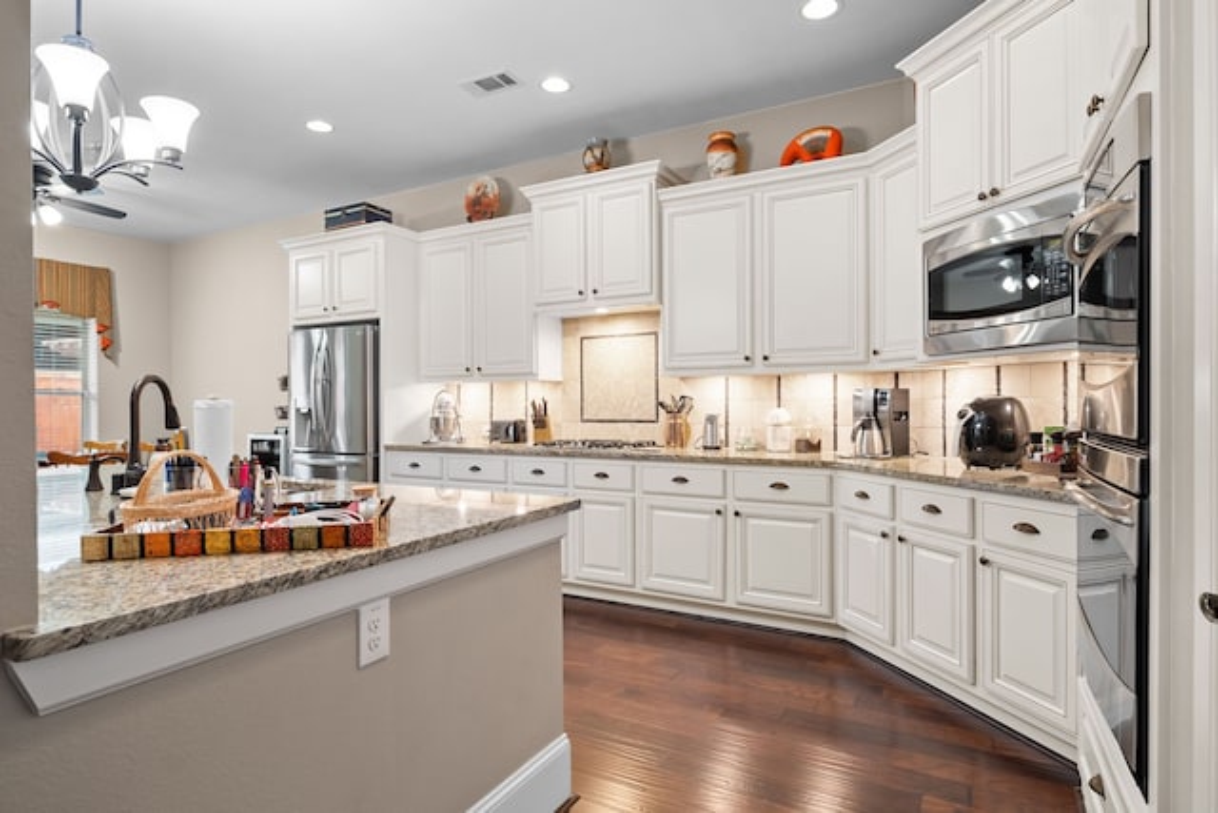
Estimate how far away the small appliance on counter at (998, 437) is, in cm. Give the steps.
Edge pixels: (957, 432), (1030, 432)
Physical size ~ 28.4 cm
Size in pixels = 1030 - 957 = 73 px
Focal length ~ 640 px
Depth = focal length * physical size / size in pixels = 640 * 28.4 / 73 = 249.0 cm
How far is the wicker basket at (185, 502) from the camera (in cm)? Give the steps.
Edge pixels: (120, 504), (237, 500)
Physical size ~ 23.4 cm
Size in pixels = sqrt((237 - 120)**2 + (504 - 500)**2) = 117 px
Depth = focal length * physical size / size in pixels = 640 * 23.4 / 117 = 128.0 cm
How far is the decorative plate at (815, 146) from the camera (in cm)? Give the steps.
Edge pixels: (782, 151), (844, 140)
Physical size ~ 34.9 cm
Size in pixels = sqrt((844 - 782)**2 + (151 - 140)**2) = 63 px
Depth = focal length * physical size / size in pixels = 640 * 34.9 / 63 = 354.5 cm
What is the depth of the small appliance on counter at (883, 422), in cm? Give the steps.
Edge pixels: (880, 387), (880, 457)
Physical size ~ 34.9 cm
Size in pixels = 457 - 387 = 70 px
Depth = focal length * physical size / size in pixels = 640 * 34.9 / 70 = 319.1 cm
